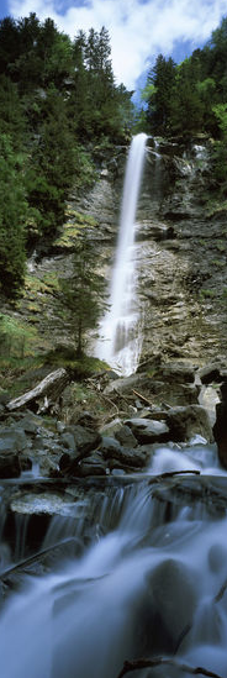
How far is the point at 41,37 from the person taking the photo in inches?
979

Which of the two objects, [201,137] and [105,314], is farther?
[201,137]

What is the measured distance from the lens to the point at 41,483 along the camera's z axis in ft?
11.8

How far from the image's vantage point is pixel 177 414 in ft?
18.8

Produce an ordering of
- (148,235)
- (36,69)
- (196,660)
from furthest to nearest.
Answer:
1. (36,69)
2. (148,235)
3. (196,660)

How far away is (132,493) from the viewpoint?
344cm

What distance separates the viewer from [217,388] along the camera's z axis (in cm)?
866

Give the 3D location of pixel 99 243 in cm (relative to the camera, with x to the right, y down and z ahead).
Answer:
(-70, -474, 1776)

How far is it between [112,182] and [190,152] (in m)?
4.89

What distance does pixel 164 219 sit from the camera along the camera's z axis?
61.1ft

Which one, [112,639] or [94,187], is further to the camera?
[94,187]

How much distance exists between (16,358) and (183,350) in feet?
21.4

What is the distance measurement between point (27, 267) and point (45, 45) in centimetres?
2126

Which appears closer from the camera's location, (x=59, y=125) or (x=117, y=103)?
(x=59, y=125)

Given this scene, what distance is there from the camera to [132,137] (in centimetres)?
2248

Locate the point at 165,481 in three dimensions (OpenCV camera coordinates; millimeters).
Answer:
(510, 1375, 3591)

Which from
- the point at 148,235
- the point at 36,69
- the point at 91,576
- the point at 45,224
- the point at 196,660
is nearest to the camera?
the point at 196,660

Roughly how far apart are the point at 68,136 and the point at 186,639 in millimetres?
20619

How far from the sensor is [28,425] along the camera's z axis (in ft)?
18.0

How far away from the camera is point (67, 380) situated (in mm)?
7817

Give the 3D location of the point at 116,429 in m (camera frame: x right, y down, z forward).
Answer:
(0.05, 1.38, 5.63)

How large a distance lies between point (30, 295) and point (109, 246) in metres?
6.35

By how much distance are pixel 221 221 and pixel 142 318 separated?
22.8ft
